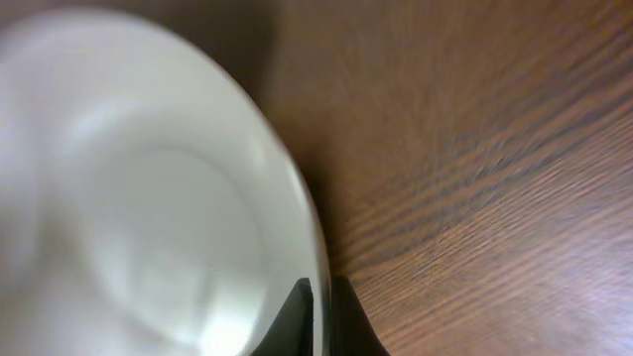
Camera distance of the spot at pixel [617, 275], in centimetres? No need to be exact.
11 centimetres

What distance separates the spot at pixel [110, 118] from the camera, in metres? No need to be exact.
0.16 metres

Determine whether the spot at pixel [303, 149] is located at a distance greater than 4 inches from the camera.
yes

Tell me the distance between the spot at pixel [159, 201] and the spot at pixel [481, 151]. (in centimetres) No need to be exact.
15 centimetres

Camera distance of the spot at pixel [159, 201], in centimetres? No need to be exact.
16 centimetres

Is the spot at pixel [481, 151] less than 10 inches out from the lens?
yes

